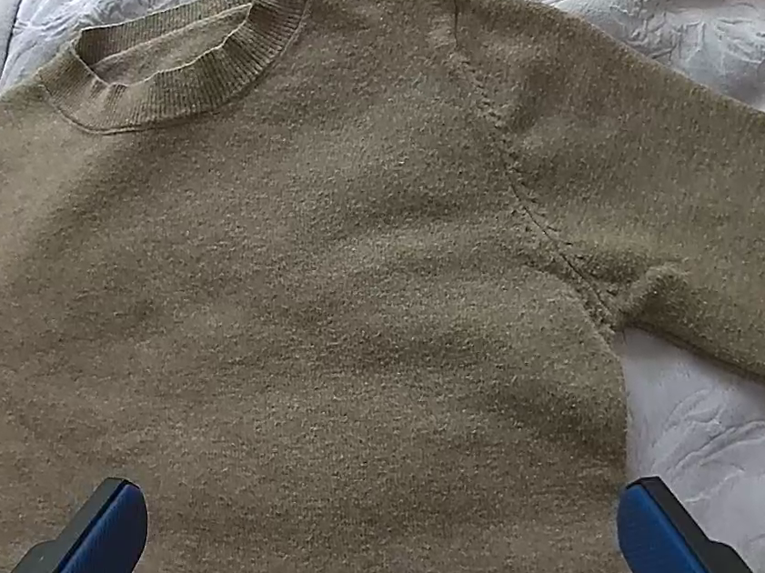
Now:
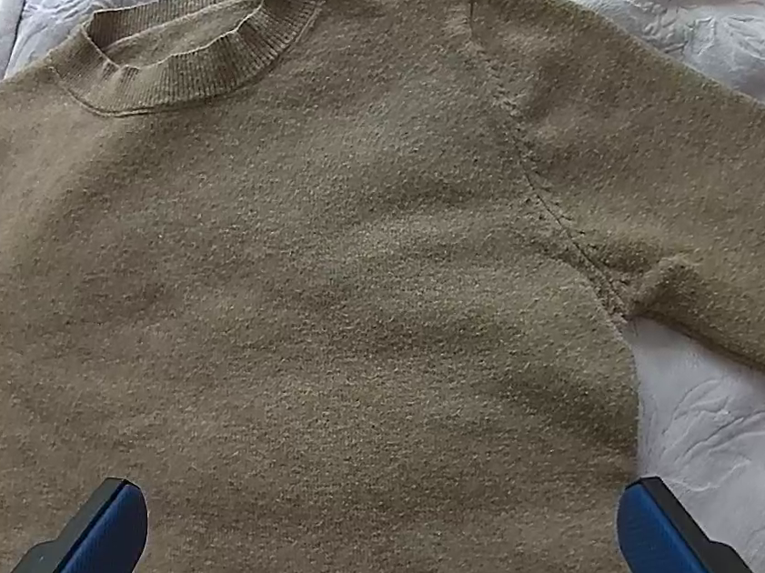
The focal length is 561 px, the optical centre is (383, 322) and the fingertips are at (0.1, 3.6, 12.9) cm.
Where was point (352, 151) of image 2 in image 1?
[337, 165]
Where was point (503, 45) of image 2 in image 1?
[488, 56]
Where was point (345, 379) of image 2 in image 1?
[332, 395]
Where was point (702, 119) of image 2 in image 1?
[691, 125]
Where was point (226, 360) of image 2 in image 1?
[215, 376]
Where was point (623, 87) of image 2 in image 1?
[610, 95]
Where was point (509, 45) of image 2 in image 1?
[494, 55]
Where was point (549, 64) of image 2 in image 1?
[535, 73]
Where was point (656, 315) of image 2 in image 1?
[645, 325]
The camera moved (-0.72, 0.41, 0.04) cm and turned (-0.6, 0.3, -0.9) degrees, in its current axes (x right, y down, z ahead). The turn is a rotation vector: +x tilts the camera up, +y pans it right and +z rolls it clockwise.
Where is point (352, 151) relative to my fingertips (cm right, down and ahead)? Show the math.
Same point in image 1: (337, 165)
Lens distortion: small
Corrected for the turn = (337, 165) rotated by (0.6, -0.3, 0.9) degrees = (336, 158)
Parallax in x = 336 - 352 = -16 px
Pixels from centre = 336 - 383 = -47 px
Depth = (focal length * move right - pixels from centre * move ahead) / parallax = (561 * (-0.72) - (-47) * 0.04) / (-16) = (-403.92 - (-1.88)) / (-16) = -402.04 / (-16) = 25.1 cm
Right of the camera: about -1.4 cm
Down from the camera: about -7.9 cm
Offset = (right, down, depth) - fingertips = (-1.4, -7.9, 25.1) - (0.1, 3.6, 12.9) = (-1.5, -11.5, 12.2) cm
Is that point where the fingertips would close? no
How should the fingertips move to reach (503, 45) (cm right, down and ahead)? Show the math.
Same point in image 1: (488, 56)
Lens distortion: too large to triangulate
Estimated depth: about 25.7 cm
Right of the camera: about 6.1 cm
Down from the camera: about -14.1 cm
Offset = (right, down, depth) - fingertips = (6.1, -14.1, 25.7) - (0.1, 3.6, 12.9) = (6.0, -17.7, 12.8) cm
Is that point where the fingertips would close? no
